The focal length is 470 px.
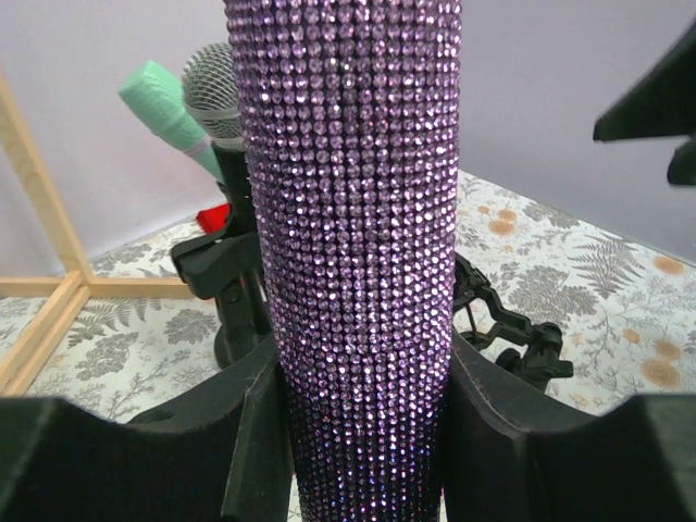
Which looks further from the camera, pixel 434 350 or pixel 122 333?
pixel 122 333

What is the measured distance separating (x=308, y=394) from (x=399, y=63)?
0.063 metres

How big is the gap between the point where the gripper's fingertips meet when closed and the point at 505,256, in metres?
0.552

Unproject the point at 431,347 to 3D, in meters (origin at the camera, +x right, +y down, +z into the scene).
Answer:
(0.017, 0.017, 0.091)

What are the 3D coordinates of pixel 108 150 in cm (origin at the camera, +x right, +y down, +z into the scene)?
(-32.3, -14.9, 65.0)

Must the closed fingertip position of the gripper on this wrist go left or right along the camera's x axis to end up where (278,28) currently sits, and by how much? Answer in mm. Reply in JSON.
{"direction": "left", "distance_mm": 18}

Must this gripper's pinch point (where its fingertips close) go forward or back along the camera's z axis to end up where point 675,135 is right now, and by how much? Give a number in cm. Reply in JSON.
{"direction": "forward", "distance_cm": 10.6}

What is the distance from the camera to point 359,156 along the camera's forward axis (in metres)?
0.074

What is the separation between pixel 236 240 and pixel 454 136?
24.7 cm

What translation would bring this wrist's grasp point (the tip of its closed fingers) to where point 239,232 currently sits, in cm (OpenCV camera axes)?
(-7.9, -3.9, 16.8)

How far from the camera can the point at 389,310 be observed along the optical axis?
84 mm

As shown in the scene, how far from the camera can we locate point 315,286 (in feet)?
0.274

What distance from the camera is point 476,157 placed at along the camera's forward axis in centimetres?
91.1

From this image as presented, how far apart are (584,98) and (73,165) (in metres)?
0.747

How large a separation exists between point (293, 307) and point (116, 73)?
25.43 inches

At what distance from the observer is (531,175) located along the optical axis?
841 mm

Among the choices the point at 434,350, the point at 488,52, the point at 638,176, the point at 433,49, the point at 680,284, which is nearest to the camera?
the point at 433,49

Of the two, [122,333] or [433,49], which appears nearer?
[433,49]

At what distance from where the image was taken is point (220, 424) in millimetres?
68

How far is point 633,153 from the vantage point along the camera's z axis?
697 mm

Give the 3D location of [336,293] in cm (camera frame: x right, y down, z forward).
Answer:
(-0.2, 0.6, 8.3)

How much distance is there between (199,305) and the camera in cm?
59.4

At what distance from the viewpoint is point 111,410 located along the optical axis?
47.7 cm

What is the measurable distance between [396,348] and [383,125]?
0.040 meters

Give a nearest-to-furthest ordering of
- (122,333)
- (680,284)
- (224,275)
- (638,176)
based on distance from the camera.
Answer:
1. (224,275)
2. (122,333)
3. (680,284)
4. (638,176)

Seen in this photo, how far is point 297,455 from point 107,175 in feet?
2.181

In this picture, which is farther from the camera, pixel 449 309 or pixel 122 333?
pixel 122 333
